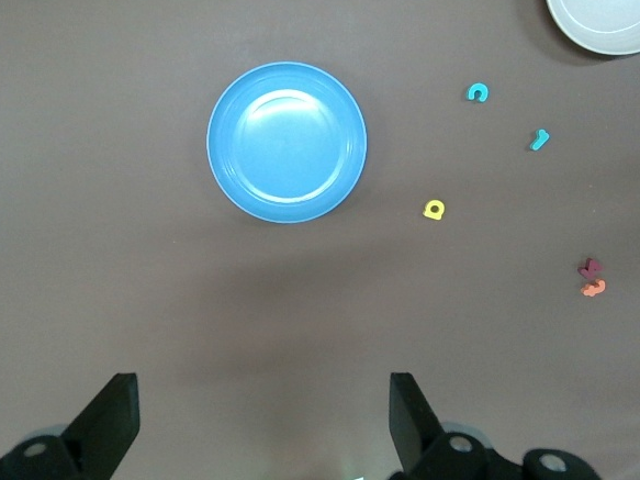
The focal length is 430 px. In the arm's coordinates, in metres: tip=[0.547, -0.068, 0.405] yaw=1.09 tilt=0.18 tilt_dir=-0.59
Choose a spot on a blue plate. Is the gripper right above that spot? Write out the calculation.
Blue plate: pixel (287, 133)
Spot straight below the gripper: (289, 188)
Gap right in the picture: about -0.003 m
Gap up in the picture: about 0.070 m
Picture right, in the arm's axes = (cos(yaw), sin(yaw)) = (cos(1.09), sin(1.09)) = (0.462, 0.887)
Picture up, in the arm's axes = (-sin(yaw), cos(yaw)) = (-0.887, 0.462)
Move = gap right * picture right + gap up * picture up = -0.003 * (0.462, 0.887) + 0.070 * (-0.887, 0.462) = (-0.063, 0.030) m
Goal = tip + move = (0.547, -0.068) + (-0.063, 0.030) = (0.484, -0.038) m
Length of the move = sqrt((-0.063)^2 + 0.030^2) = 0.070 m
Lined up (within 0.02 m)? 0.070 >= 0.02, so no
